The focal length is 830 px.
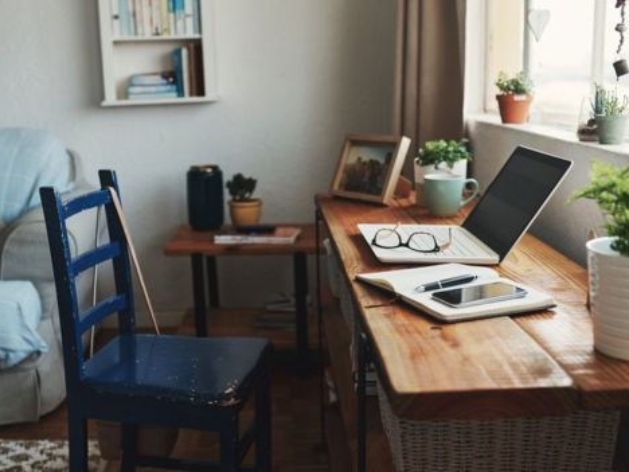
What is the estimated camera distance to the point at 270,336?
310cm

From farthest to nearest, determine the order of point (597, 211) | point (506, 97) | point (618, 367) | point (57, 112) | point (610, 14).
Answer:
point (57, 112), point (506, 97), point (610, 14), point (597, 211), point (618, 367)

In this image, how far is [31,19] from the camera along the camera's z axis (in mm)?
3350

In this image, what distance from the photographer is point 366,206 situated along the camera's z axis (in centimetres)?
235

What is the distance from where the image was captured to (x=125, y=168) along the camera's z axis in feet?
11.4

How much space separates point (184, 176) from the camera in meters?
3.52

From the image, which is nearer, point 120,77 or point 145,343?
point 145,343

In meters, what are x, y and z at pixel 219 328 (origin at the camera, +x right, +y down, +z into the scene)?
(-0.36, 0.36, 3.17)

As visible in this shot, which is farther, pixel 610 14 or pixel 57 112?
pixel 57 112

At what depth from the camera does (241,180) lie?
10.7 feet

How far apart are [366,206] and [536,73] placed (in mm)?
761

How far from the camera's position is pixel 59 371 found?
8.83 feet

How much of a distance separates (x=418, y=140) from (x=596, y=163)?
75.1 inches

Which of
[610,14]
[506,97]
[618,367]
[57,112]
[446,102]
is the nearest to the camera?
[618,367]

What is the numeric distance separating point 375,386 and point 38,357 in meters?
1.28

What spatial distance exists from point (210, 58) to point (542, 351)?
2.47 metres

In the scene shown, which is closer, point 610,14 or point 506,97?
point 610,14

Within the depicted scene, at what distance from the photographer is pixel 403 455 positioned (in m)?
1.31

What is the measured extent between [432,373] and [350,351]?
1.03 m

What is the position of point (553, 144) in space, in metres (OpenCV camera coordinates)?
(0.57, -0.22, 2.02)

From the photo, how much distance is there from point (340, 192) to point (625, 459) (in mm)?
1130

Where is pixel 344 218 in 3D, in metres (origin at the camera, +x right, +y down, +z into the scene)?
(0.08, -0.05, 2.16)

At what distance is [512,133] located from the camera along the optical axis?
2.34 m
